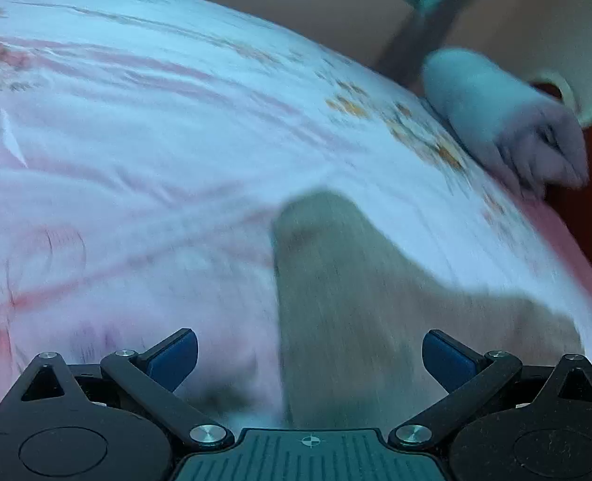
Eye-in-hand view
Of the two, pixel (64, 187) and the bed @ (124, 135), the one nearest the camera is pixel (64, 187).
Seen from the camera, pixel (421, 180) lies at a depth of fifty-three centimetres.
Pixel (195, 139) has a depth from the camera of thirty-two centimetres.
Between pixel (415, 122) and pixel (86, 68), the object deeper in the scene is pixel (415, 122).
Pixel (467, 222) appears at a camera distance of fifty-two centimetres.
